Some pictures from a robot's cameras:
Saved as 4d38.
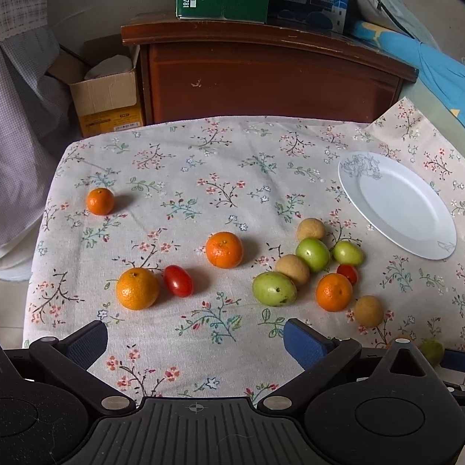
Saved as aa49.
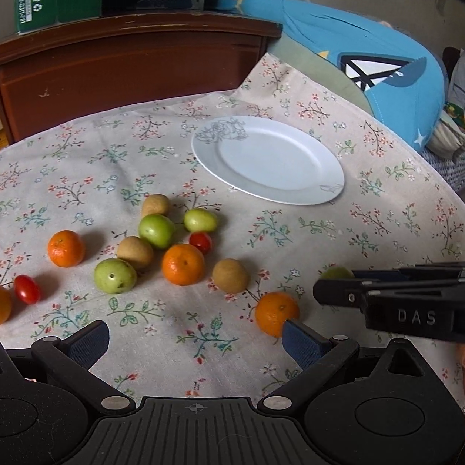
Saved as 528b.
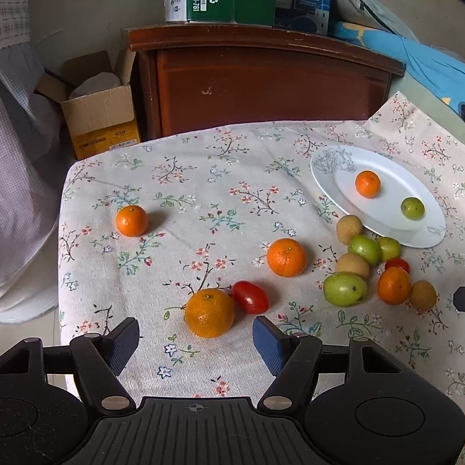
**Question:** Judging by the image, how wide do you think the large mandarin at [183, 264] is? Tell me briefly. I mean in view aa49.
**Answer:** To grasp the large mandarin at [183, 264], the gripper must open about 3.4 cm.

